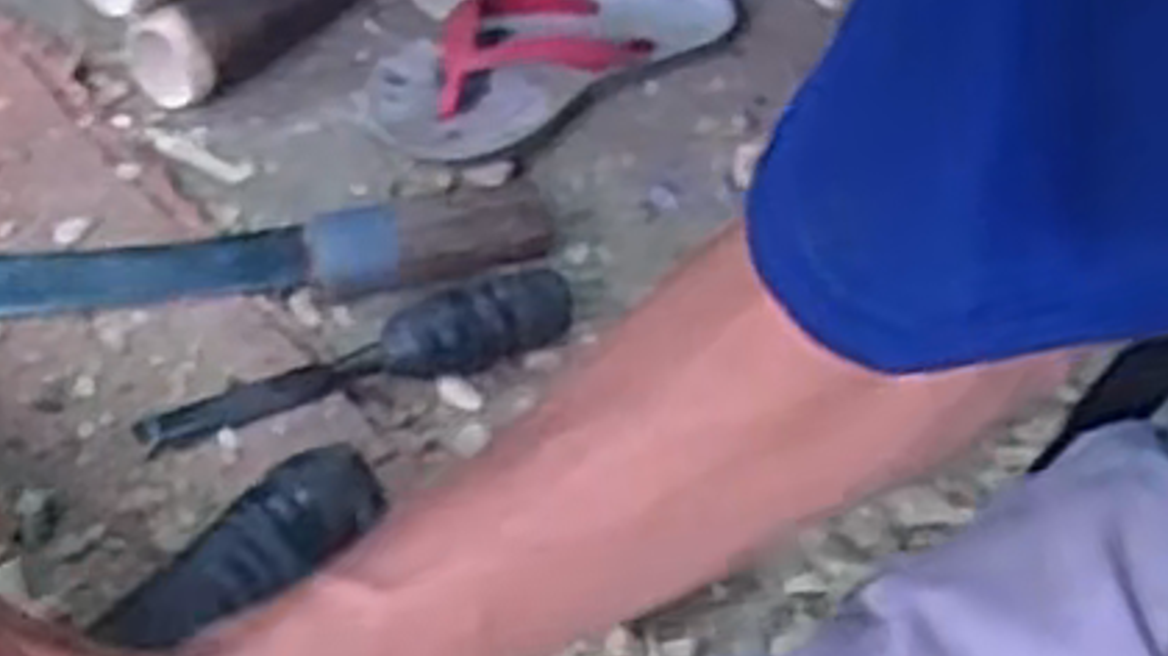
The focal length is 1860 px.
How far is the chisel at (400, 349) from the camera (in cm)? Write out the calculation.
Edge pixels: (138, 441), (572, 294)
True span: about 20.0 cm
Apparent span = sqrt((572 - 138)^2 + (441 - 294)^2) = 458 px
Depth = focal length * true span / apparent span = 1860 * 20.0 / 458 = 81.2 cm
